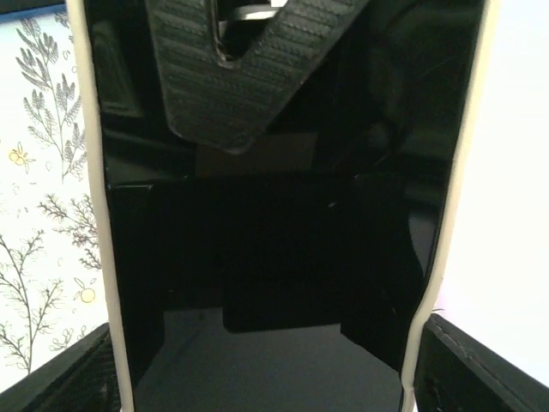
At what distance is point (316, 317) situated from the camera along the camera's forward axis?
85mm

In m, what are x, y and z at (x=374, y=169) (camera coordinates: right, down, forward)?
(0.020, -0.007, 0.074)

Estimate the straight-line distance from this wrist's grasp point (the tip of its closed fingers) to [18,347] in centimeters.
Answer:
18.8

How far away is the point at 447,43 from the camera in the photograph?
6.4cm

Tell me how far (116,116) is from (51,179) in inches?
7.83

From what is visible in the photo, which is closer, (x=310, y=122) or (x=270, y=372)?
(x=310, y=122)

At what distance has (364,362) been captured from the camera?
3.53 inches

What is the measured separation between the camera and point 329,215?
7.7 centimetres

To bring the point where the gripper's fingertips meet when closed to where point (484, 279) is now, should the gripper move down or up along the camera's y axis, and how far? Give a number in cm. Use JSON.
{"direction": "down", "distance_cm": 6.2}

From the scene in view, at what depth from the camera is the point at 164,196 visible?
7.0 cm

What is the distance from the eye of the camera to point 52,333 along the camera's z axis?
0.216 m

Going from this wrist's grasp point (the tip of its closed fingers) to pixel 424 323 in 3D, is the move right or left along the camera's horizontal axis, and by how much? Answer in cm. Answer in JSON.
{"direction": "right", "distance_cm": 3.6}

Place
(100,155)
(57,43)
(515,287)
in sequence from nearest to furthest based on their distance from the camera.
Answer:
(100,155) → (57,43) → (515,287)

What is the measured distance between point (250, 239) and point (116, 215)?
1.05 inches

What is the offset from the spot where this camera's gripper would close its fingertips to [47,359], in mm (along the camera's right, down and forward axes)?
(-134, 57, 117)

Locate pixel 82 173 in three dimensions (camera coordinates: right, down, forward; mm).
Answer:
(-128, -21, 240)

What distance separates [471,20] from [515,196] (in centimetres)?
47.0

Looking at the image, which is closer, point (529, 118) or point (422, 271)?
point (422, 271)

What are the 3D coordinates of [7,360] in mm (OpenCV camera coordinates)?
(-151, 87, 199)

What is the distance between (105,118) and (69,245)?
19.8cm

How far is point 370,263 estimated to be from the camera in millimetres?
81

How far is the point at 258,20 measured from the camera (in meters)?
0.057

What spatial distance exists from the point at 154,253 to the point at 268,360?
0.039 m

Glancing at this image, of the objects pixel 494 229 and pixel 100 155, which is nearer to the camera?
pixel 100 155

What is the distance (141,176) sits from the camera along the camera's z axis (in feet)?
0.221

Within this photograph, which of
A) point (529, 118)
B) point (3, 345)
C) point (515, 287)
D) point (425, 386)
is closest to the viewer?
point (425, 386)
